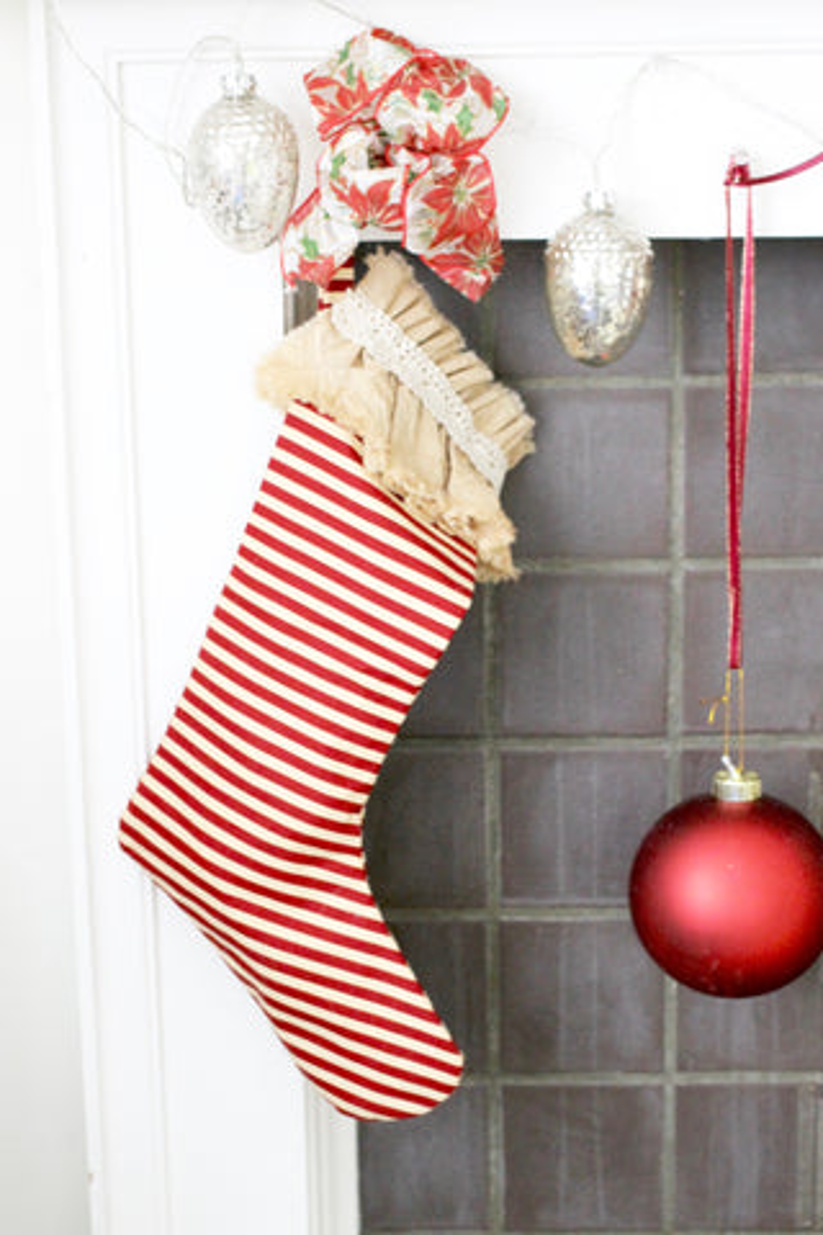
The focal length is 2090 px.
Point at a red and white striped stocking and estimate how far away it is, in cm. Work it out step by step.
Location: (312, 768)
Edge pixels: (307, 402), (327, 1097)
Apparent span = √((327 - 307)² + (1097 - 402)²) = 695 px
Actual span ≈ 37.4 cm
Distance = focal length · actual span / apparent span = 2090 · 37.4 / 695 = 112.5 cm
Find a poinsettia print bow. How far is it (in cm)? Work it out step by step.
Location: (399, 163)
Edge pixels: (399, 37), (410, 250)
Apparent span = √((410 - 399)² + (250 - 37)²) = 213 px
Actual span ≈ 11.1 cm
Distance = focal length · actual span / apparent span = 2090 · 11.1 / 213 = 108.9 cm
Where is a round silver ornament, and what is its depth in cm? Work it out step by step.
Location: (243, 165)
Edge pixels: (237, 65), (245, 250)
Apparent span = √((245 - 237)² + (250 - 65)²) = 185 px
Actual span ≈ 9.4 cm
Distance = focal length · actual span / apparent span = 2090 · 9.4 / 185 = 106.2 cm
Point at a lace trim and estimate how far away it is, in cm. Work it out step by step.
Location: (417, 379)
Edge pixels: (343, 297), (505, 474)
Apparent span = √((505 - 343)² + (474 - 297)²) = 240 px
Actual span ≈ 12.9 cm
Distance = focal length · actual span / apparent span = 2090 · 12.9 / 240 = 112.3 cm
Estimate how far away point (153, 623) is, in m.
1.18
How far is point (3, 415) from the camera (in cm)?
118.4
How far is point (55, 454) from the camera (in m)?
1.16
